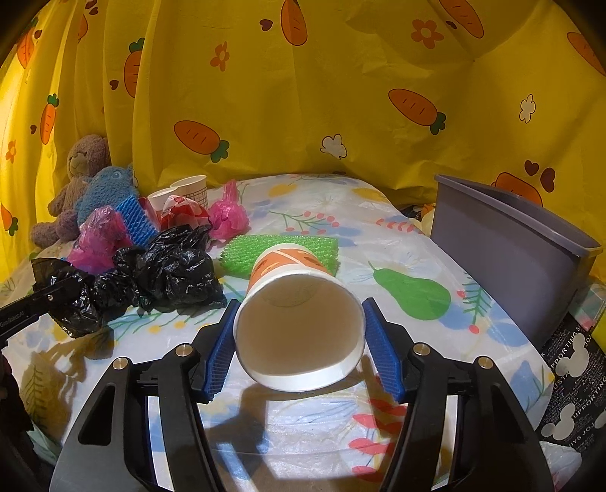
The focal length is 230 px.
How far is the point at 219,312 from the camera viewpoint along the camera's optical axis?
19.4 centimetres

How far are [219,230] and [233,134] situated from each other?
1.138 feet

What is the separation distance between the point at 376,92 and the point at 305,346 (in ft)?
1.916

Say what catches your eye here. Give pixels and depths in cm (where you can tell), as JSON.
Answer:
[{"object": "green foam net", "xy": [243, 254]}, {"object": "flowered plastic cloth", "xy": [483, 337], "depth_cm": 13.6}, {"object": "grey plastic bin", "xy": [504, 261]}]

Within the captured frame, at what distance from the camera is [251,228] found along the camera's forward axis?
1.131 ft

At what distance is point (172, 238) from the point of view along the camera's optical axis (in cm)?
19.7

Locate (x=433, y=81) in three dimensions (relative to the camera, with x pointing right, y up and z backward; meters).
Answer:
(0.331, 0.417, -0.404)

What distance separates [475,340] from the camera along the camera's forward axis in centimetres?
13.6

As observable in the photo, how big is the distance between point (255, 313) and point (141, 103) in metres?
0.564

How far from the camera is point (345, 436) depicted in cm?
9.7

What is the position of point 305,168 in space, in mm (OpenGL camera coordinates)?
(9, 187, -531)

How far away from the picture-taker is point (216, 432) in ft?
0.326

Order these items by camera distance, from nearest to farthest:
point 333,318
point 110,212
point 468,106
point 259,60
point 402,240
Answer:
1. point 333,318
2. point 110,212
3. point 402,240
4. point 259,60
5. point 468,106

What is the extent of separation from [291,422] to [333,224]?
0.267m

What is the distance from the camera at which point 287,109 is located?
0.427 m

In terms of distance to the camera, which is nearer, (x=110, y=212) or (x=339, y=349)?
(x=339, y=349)

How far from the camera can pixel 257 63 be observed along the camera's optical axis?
0.376 meters

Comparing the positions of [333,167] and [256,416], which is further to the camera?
[333,167]
